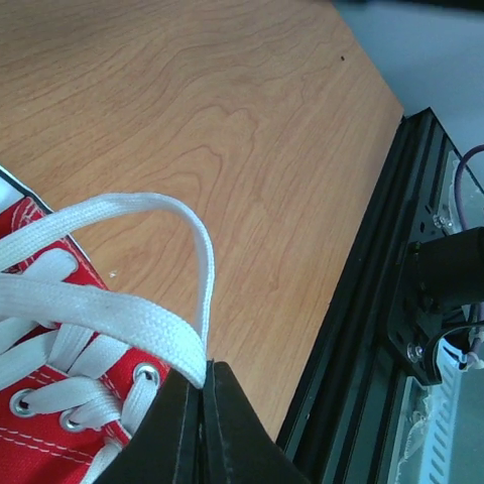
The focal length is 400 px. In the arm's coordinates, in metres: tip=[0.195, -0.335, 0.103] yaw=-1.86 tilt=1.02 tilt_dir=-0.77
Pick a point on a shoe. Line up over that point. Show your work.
Shoe: pixel (24, 372)
Where the gripper would land: (128, 393)
Offset right in the image ≈ -0.031 m
Offset up in the image ≈ 0.004 m
Image right, in the arm's axes = (cos(yaw), sin(yaw)) = (cos(-1.86), sin(-1.86)) = (-0.285, -0.958)
Image up, in the arm's axes = (-sin(yaw), cos(yaw)) = (0.958, -0.285)
Move = offset right · image right + offset up · image up = -0.031 · (-0.285, -0.958) + 0.004 · (0.958, -0.285) = (0.013, 0.029) m
Target = tip + move = (0.195, -0.335) + (0.013, 0.029) = (0.208, -0.306) m
Length of the move = √(0.013² + 0.029²) = 0.032 m
Already lined up (within 0.02 m)? 0.032 ≥ 0.02, so no
